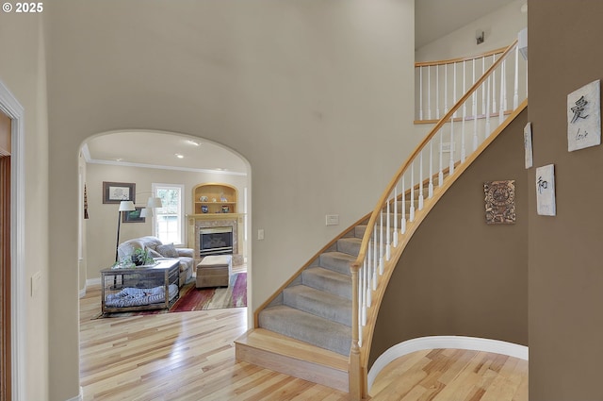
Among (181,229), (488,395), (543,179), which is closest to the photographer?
(543,179)

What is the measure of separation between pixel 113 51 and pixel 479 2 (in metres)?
5.35

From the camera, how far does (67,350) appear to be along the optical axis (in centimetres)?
213

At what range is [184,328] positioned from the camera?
3578 millimetres

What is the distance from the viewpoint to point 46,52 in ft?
6.70

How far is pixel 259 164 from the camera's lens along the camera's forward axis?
10.5 ft

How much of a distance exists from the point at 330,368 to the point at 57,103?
305cm

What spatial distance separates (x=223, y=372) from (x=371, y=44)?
4641 mm

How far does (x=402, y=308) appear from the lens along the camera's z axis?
2.80 m

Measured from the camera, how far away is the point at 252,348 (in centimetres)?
276

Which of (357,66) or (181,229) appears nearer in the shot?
(357,66)

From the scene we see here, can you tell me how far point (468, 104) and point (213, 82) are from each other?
3.83 metres

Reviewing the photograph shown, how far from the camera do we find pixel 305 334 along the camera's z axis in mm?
2787

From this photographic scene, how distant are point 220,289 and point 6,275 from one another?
4070mm

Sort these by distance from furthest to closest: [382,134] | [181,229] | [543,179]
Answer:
1. [181,229]
2. [382,134]
3. [543,179]

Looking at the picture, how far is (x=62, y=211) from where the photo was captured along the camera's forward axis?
7.00 feet

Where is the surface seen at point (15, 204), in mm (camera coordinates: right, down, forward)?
(-1471, 19, 1426)

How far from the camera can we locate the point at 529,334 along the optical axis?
1146 millimetres

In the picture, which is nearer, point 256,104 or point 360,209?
point 256,104

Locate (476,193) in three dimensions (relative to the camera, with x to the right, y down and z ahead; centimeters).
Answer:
(180, -7, 285)

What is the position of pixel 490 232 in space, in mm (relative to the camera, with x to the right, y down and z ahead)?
(1930, 327, 2832)

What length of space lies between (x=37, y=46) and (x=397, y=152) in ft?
13.6

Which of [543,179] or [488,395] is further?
[488,395]
